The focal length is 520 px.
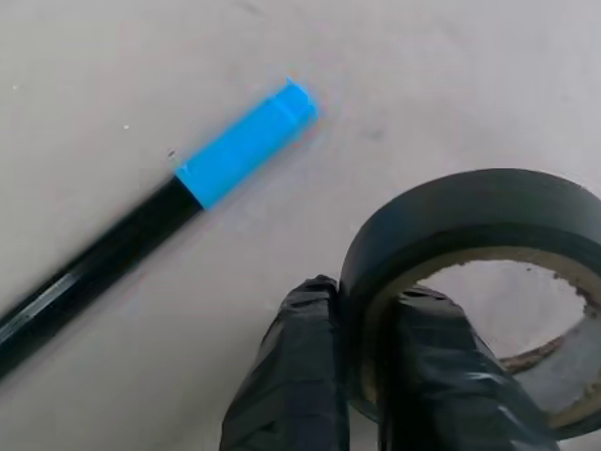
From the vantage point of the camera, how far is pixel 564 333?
9.9cm

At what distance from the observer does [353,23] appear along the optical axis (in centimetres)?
12.9

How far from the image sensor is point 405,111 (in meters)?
0.123

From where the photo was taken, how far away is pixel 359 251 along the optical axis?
89 mm

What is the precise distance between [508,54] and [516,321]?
2.57 inches

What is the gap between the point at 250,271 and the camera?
0.111m

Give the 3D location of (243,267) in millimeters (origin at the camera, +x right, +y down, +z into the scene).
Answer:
(-12, 9, 112)

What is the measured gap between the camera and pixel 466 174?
8.1 cm

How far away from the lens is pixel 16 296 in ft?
0.360

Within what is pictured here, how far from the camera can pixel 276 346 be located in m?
0.069

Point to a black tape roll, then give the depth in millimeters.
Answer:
[505,287], 110 millimeters

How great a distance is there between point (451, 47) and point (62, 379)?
116 mm

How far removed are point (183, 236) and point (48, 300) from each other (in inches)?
1.24

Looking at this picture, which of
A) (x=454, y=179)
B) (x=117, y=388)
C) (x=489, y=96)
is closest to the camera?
(x=454, y=179)

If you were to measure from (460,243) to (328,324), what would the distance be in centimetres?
2.2

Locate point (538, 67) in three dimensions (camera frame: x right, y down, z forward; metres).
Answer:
(0.058, -0.038, 0.127)

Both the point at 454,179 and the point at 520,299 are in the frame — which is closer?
the point at 454,179

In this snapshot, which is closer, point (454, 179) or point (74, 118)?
point (454, 179)
